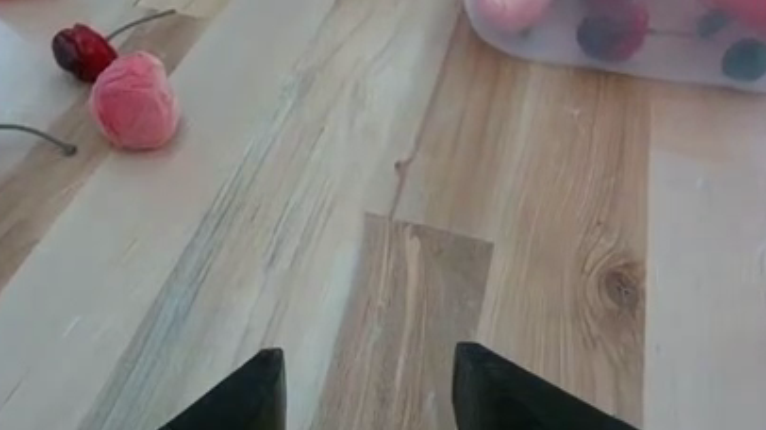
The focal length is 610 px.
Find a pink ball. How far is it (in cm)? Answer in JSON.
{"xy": [134, 102], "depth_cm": 19.7}
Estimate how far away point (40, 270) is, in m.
0.179
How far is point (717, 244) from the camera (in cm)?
18.4
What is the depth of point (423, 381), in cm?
15.7
